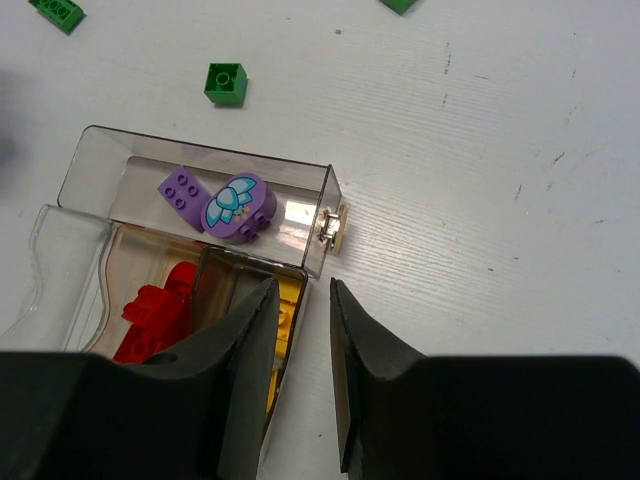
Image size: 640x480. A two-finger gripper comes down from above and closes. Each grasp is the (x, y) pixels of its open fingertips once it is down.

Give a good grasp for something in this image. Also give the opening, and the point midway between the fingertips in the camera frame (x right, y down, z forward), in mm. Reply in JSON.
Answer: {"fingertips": [[222, 121], [237, 58]], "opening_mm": 70, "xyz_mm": [-89, -155, 385]}

